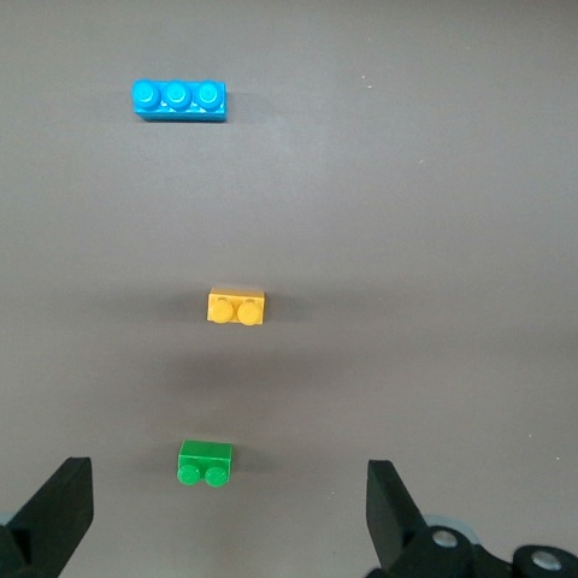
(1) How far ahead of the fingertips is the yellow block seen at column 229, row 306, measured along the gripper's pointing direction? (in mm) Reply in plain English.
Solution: The yellow block seen at column 229, row 306: 358mm.
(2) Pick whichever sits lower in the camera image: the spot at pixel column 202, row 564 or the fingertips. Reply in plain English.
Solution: In the camera image, the spot at pixel column 202, row 564 appears lower than the fingertips.
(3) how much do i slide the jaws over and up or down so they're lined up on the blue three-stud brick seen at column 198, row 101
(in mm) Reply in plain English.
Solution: It needs 55mm left and 232mm up.
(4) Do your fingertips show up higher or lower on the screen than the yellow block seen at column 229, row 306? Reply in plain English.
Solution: In the shot, the fingertips appear lower than the yellow block seen at column 229, row 306.
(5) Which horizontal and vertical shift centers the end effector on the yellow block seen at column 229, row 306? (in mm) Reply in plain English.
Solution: About 26mm left and 17mm up.
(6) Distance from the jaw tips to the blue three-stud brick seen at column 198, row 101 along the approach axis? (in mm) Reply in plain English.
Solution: Approximately 335mm.
